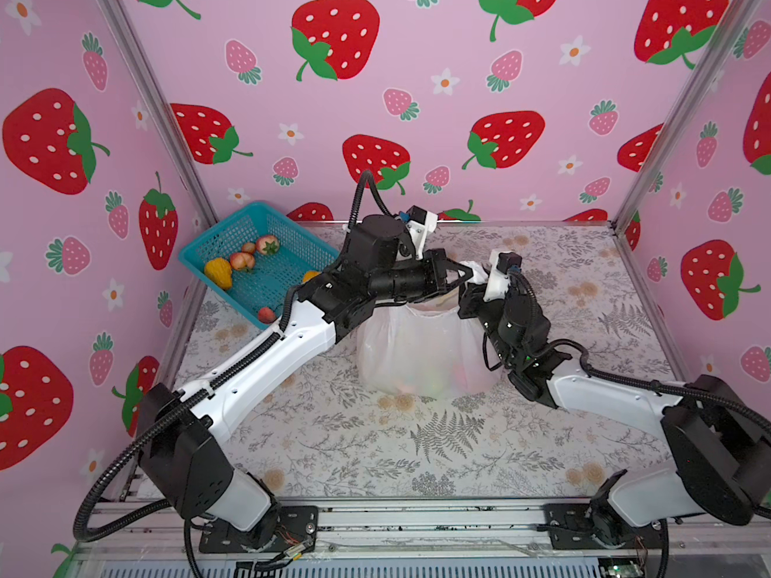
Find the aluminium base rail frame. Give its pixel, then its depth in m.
(356, 546), 0.740 m
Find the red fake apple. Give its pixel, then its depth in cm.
(241, 261), 108.9 cm
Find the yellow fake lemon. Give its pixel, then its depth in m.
(219, 270), 1.068 m
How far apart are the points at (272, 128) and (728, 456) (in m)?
1.03
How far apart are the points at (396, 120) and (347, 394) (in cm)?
64.7
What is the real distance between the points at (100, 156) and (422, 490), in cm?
86.8
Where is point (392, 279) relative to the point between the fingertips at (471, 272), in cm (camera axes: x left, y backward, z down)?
12.9, 9.1, 0.8
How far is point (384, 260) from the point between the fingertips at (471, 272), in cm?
19.0
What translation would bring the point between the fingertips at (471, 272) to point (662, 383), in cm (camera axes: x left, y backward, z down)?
-19.0, 20.0, 12.7
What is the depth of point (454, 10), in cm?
84.7
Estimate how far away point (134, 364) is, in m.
0.91
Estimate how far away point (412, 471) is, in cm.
82.0
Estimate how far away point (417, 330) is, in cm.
76.2
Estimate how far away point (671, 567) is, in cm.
71.7
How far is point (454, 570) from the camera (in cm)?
72.0
